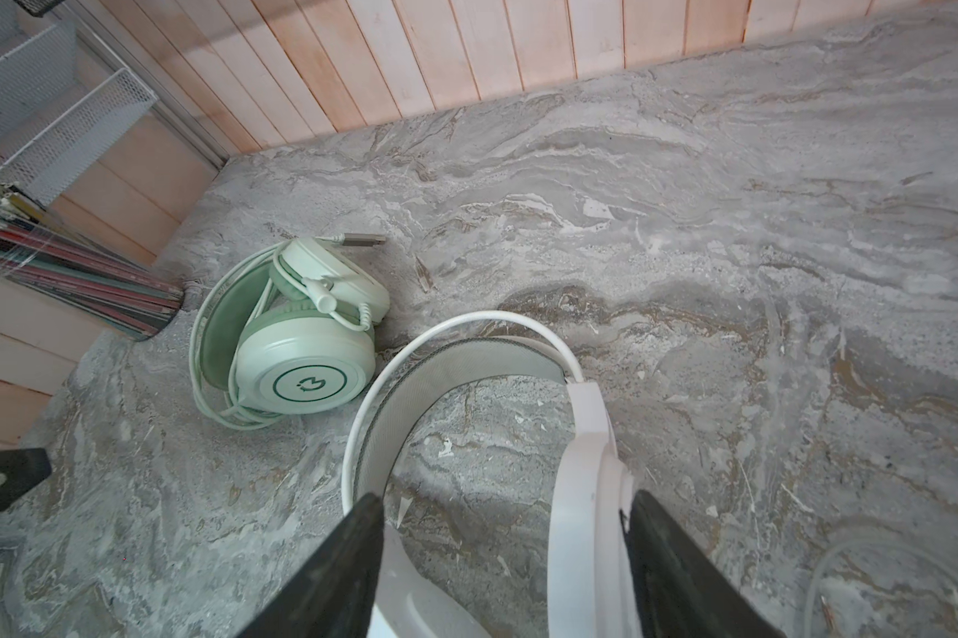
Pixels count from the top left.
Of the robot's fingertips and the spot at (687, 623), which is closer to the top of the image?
the robot's fingertips
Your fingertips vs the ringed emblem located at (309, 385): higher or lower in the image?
lower
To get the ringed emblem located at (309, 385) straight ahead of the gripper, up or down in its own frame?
down
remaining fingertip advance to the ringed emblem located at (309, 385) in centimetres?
17.4
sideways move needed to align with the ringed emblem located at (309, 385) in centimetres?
left: 15.0
